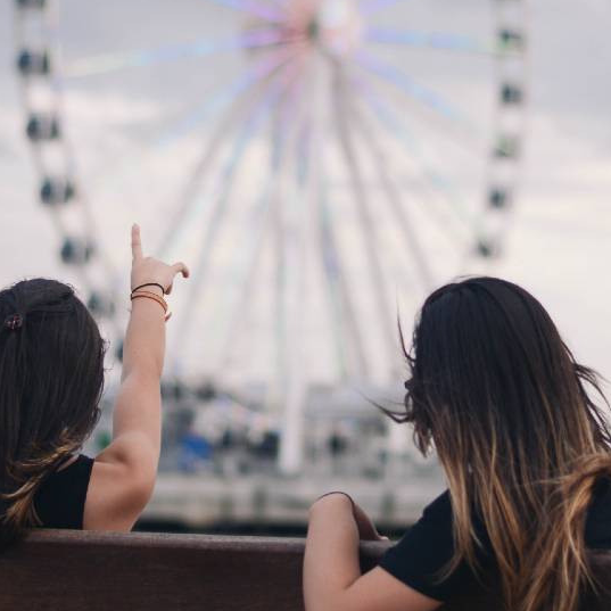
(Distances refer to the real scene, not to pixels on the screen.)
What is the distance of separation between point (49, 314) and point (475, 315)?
0.74 m

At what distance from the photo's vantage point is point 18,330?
7.96 ft

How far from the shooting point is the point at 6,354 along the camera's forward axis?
7.95ft

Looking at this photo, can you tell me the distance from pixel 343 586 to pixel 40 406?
0.67m

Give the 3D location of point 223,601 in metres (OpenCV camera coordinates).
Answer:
(-0.12, 0.44, 2.15)

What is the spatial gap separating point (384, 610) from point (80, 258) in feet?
64.6

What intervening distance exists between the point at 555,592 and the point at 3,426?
964 mm

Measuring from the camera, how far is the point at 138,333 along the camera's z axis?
2.68m

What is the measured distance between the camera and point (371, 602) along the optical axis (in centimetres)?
202

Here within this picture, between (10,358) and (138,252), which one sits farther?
(138,252)

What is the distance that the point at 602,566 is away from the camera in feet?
6.64

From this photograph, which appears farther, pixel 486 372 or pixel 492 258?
pixel 492 258

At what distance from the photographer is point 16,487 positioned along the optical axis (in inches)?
95.4

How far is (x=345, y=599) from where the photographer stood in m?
2.00

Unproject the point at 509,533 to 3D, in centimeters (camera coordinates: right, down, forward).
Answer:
(28, 32, 202)

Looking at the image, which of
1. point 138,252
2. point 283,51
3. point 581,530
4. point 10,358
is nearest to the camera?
point 581,530

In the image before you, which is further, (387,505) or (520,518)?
(387,505)

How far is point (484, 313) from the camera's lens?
2.16 metres

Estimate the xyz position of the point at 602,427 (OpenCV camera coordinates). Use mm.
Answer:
(465, 191, 2268)

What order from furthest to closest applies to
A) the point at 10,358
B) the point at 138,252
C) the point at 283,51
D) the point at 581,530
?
the point at 283,51 > the point at 138,252 > the point at 10,358 > the point at 581,530

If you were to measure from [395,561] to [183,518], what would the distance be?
23.1 meters

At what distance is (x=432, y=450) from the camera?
2.35 meters

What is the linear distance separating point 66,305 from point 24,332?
0.30ft
